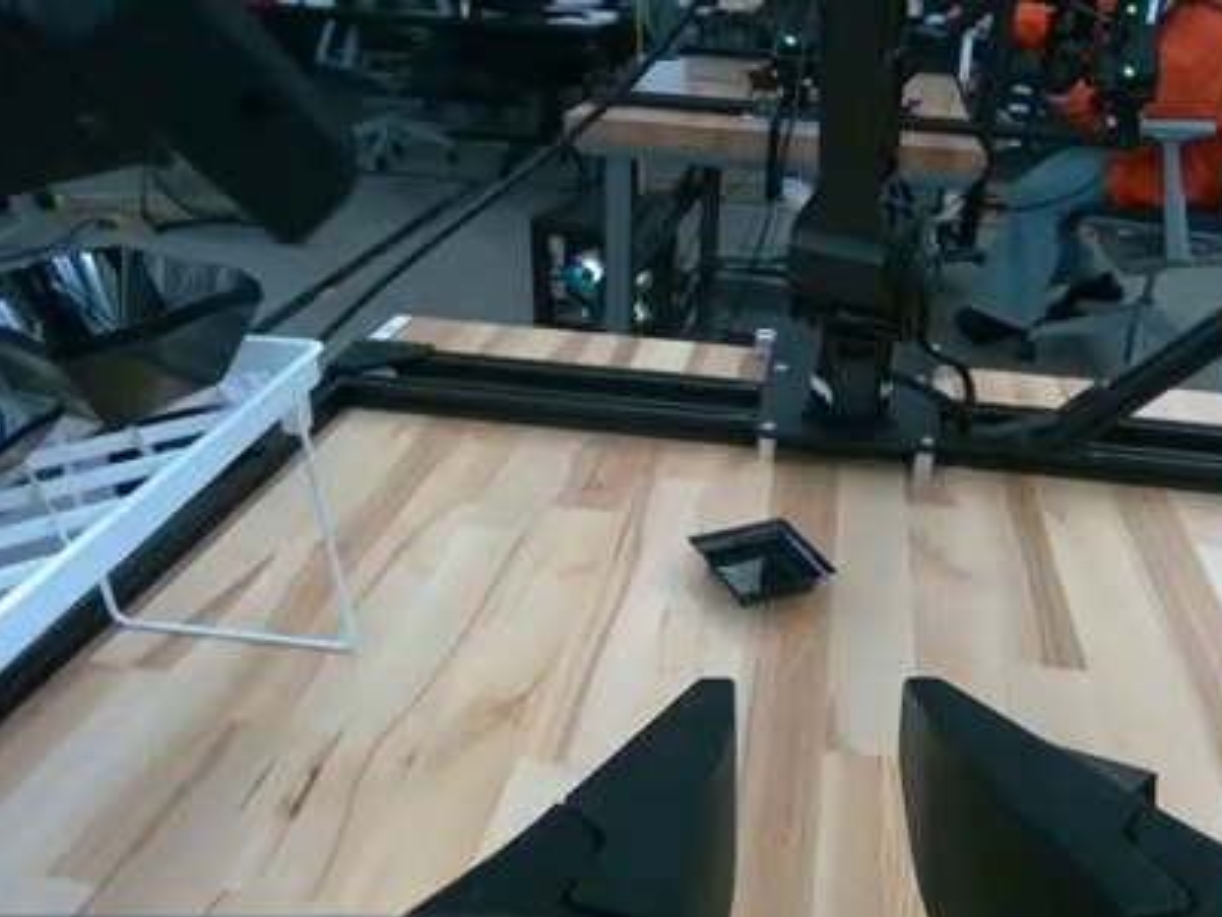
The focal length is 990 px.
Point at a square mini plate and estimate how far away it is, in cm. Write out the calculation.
Pixel: (766, 562)
Edge pixels: (714, 572), (816, 551)
Span in the image = √((816 - 714)² + (572 - 551)²) = 104 px
Physical span ≈ 5.8 cm
Depth = focal length · physical span / span in the image = 990 · 5.8 / 104 = 55.2 cm
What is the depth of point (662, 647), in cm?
50.2
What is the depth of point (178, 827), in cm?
39.0
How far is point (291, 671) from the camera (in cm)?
47.2
